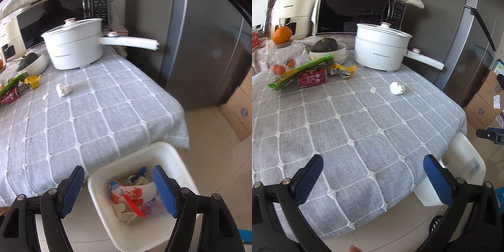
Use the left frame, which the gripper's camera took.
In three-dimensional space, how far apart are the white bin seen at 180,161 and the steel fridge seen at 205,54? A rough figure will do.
18 in
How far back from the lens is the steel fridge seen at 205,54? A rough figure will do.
14 in
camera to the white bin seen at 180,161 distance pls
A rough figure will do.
10 in
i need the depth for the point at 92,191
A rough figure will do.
8 in
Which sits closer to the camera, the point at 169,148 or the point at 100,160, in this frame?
the point at 100,160
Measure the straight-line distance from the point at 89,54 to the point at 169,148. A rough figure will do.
16 in
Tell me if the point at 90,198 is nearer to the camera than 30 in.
yes
